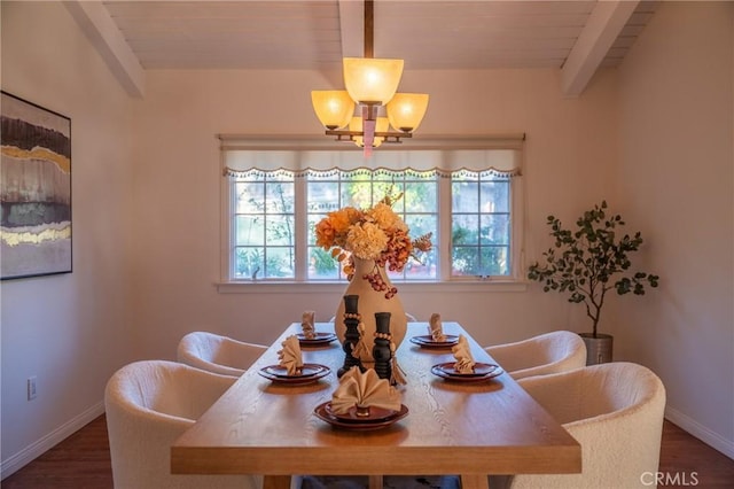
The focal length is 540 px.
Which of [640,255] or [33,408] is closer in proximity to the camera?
[33,408]

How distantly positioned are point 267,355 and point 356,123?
4.34ft

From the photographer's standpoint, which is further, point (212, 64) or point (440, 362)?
point (212, 64)

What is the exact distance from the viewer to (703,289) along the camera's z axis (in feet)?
10.4

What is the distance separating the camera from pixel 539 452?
3.92 feet

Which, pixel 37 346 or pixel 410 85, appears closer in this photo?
pixel 37 346

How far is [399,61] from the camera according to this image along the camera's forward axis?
7.27ft

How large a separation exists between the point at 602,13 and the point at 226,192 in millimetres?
2899

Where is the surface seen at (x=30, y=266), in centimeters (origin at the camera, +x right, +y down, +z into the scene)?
(-180, 12, 289)

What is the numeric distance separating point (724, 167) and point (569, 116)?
1371 mm

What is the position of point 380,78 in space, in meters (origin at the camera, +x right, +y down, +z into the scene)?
(0.05, -0.65, 2.13)

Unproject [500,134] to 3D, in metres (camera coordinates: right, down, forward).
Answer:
(1.02, -0.84, 4.13)

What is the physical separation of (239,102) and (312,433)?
338 cm

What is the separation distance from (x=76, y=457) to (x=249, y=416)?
2157 millimetres

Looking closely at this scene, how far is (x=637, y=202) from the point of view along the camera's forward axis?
154 inches

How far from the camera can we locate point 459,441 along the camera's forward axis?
1.24 meters

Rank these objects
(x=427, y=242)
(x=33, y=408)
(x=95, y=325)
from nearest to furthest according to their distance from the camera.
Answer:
1. (x=427, y=242)
2. (x=33, y=408)
3. (x=95, y=325)

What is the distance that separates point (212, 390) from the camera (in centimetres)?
203

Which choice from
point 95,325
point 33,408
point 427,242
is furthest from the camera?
point 95,325

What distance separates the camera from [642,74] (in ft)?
12.4

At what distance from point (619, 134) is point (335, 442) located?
375 cm

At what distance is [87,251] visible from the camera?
3537 mm

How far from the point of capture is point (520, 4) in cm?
349
